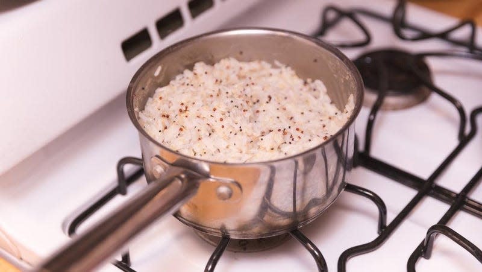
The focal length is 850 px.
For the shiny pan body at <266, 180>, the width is 14 centimeters.
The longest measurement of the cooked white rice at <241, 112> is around 15 centimeters.
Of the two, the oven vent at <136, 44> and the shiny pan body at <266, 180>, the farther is the oven vent.
